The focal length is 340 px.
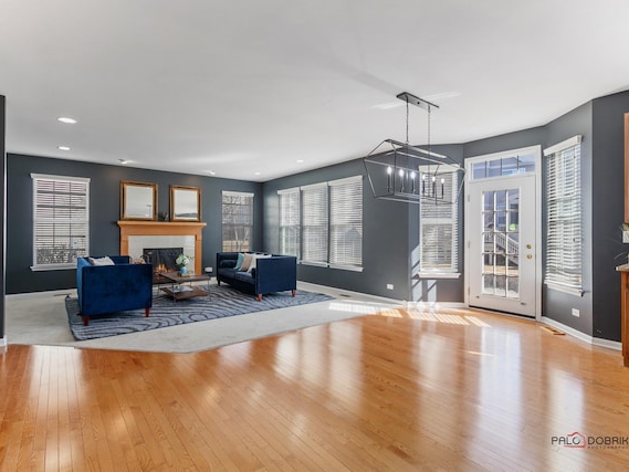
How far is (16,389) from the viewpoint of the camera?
2.60 metres

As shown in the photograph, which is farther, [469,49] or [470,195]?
[470,195]

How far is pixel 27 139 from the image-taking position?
17.1 feet

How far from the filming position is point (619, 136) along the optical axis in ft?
12.2

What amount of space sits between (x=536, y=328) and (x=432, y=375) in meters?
2.36

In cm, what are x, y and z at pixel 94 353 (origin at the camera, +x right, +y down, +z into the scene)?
(-224, 119, 340)

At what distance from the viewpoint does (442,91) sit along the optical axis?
11.6 feet

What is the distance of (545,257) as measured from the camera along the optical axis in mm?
4752

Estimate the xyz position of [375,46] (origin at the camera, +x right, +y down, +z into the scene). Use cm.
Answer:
(47, -147, 267)

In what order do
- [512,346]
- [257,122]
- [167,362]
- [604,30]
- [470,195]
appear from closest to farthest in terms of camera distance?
1. [604,30]
2. [167,362]
3. [512,346]
4. [257,122]
5. [470,195]

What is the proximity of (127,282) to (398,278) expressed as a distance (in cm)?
423

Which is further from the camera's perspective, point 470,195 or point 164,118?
point 470,195

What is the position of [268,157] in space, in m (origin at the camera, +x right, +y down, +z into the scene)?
(-0.90, -1.51, 6.54)

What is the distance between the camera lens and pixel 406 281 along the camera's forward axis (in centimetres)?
581

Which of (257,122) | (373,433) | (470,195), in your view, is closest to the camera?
(373,433)

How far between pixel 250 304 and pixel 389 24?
4.46 meters

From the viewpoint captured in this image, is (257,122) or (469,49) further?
(257,122)

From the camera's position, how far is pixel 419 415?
91.5 inches

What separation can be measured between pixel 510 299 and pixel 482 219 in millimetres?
1246

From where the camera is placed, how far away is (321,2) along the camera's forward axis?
84.4 inches

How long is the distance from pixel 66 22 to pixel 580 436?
14.0 ft

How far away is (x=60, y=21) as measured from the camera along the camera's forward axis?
229 centimetres

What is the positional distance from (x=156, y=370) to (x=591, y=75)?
4.83 metres
